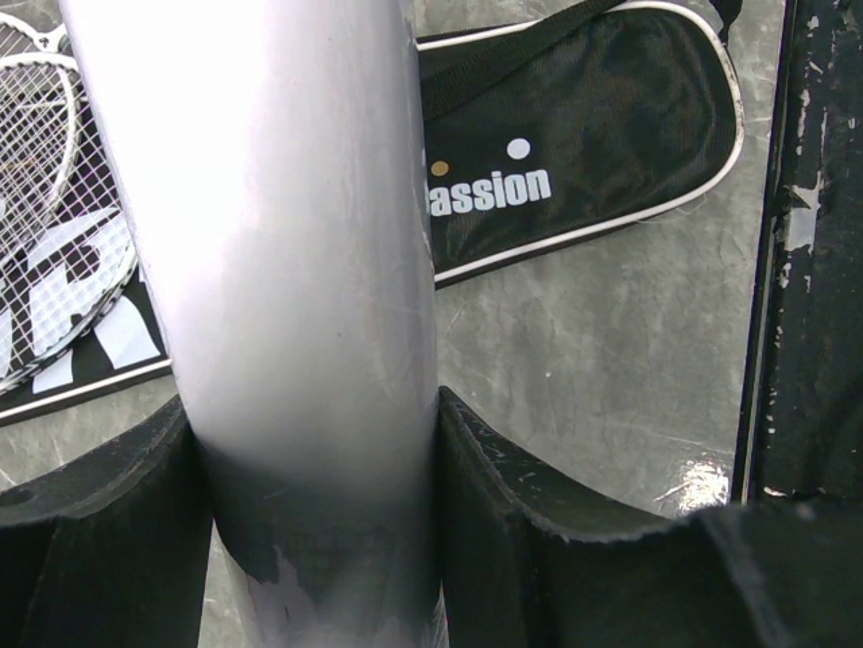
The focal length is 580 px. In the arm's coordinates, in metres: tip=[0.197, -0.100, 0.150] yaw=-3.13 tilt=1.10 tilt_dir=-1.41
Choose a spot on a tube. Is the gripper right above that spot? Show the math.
Tube: at (271, 243)
Spot straight below the gripper: (331, 395)
Offset right in the image ≈ 0.012 m (measured parallel to the ground, though from here the point appears left of the landing spot)
Offset up in the image ≈ 0.018 m
Image right, in the arm's axes = (cos(yaw), sin(yaw)) = (cos(-3.13), sin(-3.13)) = (-1.000, -0.012)
Image up, in the arm's axes = (-sin(yaw), cos(yaw)) = (0.012, -1.000)
Move = offset right * image right + offset up * image up = 0.012 * (-1.000, -0.012) + 0.018 * (0.012, -1.000) = (-0.012, -0.018) m
Goal = tip + move = (0.197, -0.100) + (-0.012, -0.018) = (0.185, -0.118) m
Length of the move = sqrt((-0.012)^2 + (-0.018)^2) = 0.022 m
Lined up (within 0.02 m)? 0.022 >= 0.02, so no
